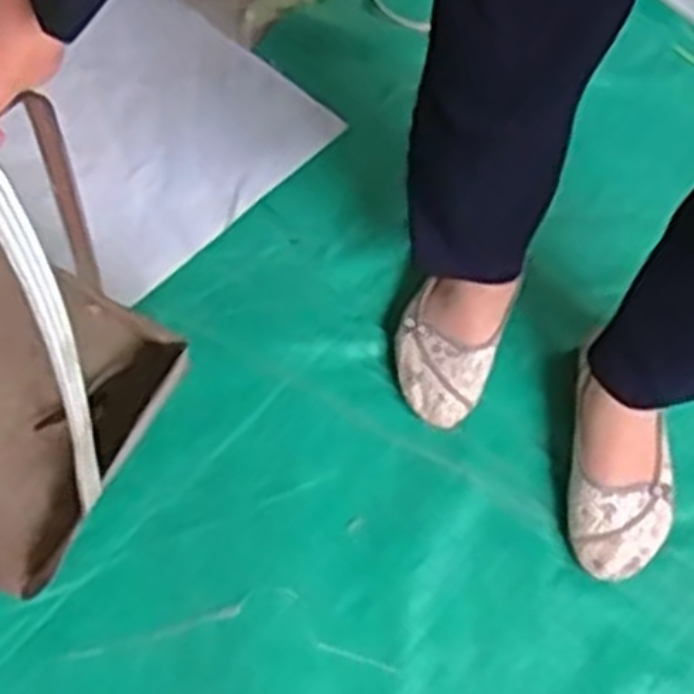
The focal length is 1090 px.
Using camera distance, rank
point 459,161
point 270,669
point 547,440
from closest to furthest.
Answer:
point 459,161, point 270,669, point 547,440

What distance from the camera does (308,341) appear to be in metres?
1.14

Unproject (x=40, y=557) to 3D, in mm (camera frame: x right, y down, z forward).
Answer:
(-262, 178, 934)

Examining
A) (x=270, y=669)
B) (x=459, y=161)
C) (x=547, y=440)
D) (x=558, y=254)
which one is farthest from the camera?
(x=558, y=254)

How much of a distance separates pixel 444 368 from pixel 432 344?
27mm

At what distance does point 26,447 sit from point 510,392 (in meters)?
0.49

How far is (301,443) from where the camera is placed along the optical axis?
1.09m

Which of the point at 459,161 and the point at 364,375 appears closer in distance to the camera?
the point at 459,161

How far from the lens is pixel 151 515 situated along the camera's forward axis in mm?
1049

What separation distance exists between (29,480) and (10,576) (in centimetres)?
8.2

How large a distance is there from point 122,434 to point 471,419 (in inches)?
14.75

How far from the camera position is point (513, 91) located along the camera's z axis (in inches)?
29.35

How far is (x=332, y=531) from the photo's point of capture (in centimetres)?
106.6

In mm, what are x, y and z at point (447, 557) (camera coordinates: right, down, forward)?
(93, 195, 1066)

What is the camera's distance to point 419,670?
3.333ft

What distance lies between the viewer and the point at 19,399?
1.01 metres

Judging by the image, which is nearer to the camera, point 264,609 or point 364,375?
point 264,609

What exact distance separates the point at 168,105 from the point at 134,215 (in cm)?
14.2

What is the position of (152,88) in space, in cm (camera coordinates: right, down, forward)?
(-22.4, -29.7, 122.1)

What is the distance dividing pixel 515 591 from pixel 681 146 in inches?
22.26

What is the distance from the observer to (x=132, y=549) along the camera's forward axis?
3.386 ft

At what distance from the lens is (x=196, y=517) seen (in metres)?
1.05

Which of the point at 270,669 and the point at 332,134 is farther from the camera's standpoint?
the point at 332,134
